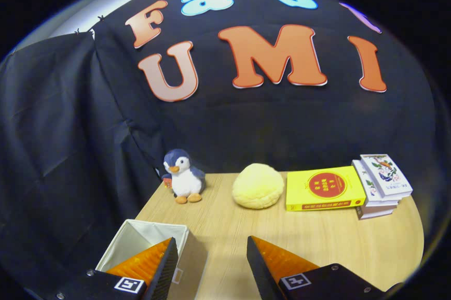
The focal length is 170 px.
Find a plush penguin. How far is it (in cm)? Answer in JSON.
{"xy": [183, 177], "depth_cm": 62.6}
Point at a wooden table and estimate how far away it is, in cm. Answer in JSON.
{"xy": [330, 237], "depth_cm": 35.7}
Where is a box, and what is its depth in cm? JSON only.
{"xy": [138, 237], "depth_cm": 42.8}
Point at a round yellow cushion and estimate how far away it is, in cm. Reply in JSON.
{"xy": [258, 186], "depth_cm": 49.2}
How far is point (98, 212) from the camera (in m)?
0.811
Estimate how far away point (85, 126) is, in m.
0.735
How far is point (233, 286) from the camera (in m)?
0.324
